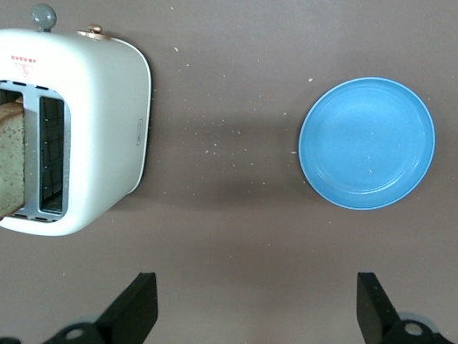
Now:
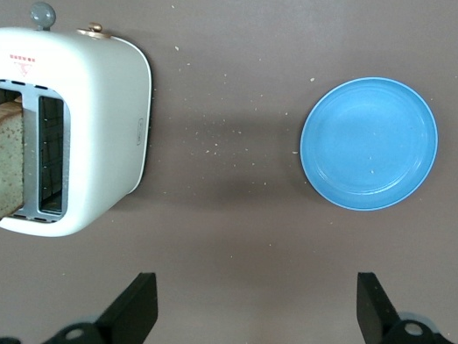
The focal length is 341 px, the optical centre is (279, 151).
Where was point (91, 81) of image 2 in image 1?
[91, 81]
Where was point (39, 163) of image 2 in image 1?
[40, 163]
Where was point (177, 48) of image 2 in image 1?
[176, 49]
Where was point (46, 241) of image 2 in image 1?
[47, 242]
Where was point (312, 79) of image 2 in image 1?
[310, 79]
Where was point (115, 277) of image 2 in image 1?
[115, 277]
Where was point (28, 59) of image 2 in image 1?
[29, 60]
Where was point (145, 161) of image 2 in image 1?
[145, 162]
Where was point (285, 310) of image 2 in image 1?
[284, 309]
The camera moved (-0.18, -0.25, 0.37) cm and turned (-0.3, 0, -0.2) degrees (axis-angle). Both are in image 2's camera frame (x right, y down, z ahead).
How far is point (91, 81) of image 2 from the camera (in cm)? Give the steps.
In image 1: (91, 81)
Lens distortion: small
With the camera's turn undone = (91, 81) rotated by (0.3, 0, 0.2) degrees = (91, 78)
Parallax in y = 78 - 81 = -3 px, too small to triangulate
Depth by eye ~ 33.6 cm
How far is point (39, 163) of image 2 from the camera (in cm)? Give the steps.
In image 1: (40, 163)
Lens distortion: small
With the camera's turn undone = (40, 163) rotated by (0.3, 0, 0.2) degrees = (40, 160)
Parallax in y = 160 - 163 = -3 px, too small to triangulate
Depth by eye ~ 35.9 cm
